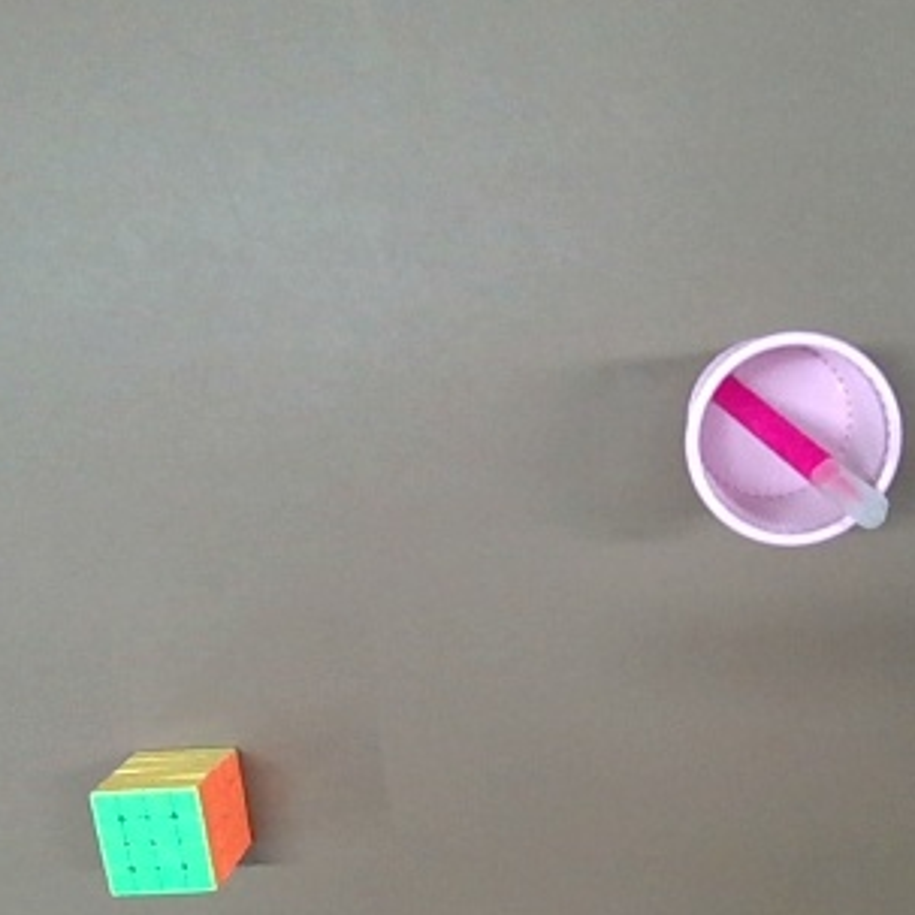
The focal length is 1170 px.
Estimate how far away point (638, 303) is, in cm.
58.1
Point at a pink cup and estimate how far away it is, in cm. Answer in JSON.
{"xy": [804, 372], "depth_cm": 58.0}
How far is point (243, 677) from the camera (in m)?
0.647
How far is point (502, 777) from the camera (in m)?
0.650
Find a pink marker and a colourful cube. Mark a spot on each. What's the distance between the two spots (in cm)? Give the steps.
Pink marker: pixel (765, 424), depth: about 53.9 cm
Colourful cube: pixel (173, 825), depth: about 61.1 cm
Gap across the image: about 35.6 cm
Depth gap = 61.1 - 53.9 = 7.2 cm
Straight-line distance = sqrt(gap across the image^2 + depth gap^2) = sqrt(35.6^2 + 7.2^2) = 36.3 cm
